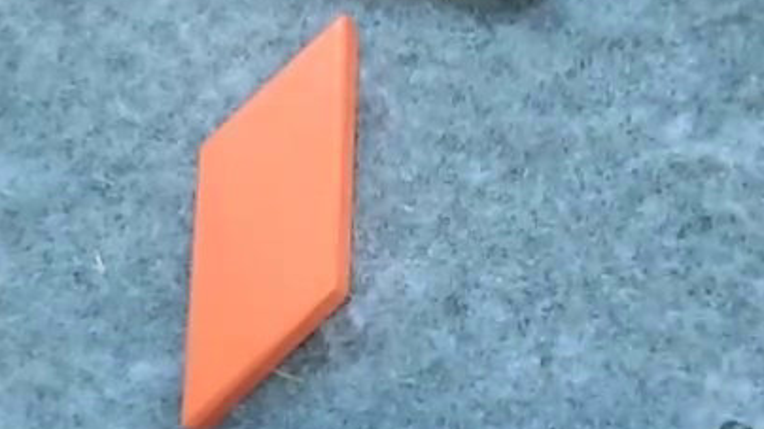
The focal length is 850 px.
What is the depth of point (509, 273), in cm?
14.2
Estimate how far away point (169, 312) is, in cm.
14.9
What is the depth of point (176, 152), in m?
0.153
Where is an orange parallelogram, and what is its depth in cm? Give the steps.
Pixel: (275, 169)
Edges: (195, 219), (350, 229)
Size in pixels = √((350 - 195)² + (229 - 219)²) = 155 px
True size ≈ 2.6 cm
Distance from the camera = focal length × true size / size in pixels = 850 × 2.6 / 155 = 14.3 cm
